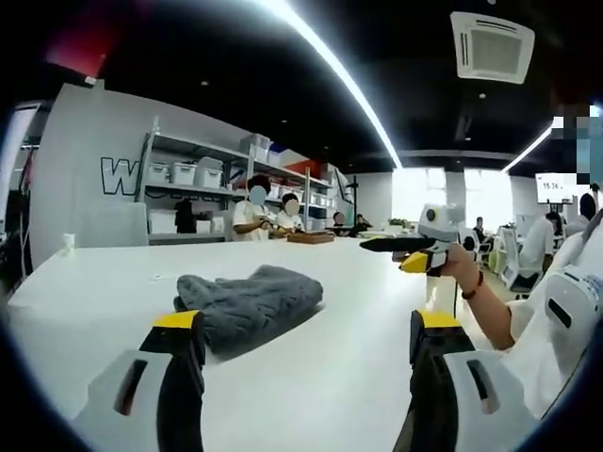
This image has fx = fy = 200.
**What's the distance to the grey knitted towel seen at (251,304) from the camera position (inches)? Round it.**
10 inches

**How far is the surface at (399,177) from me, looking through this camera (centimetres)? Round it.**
533 centimetres

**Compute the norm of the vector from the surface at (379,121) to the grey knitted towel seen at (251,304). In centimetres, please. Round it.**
323 centimetres

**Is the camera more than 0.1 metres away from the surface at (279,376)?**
Yes

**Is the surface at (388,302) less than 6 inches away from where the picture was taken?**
No

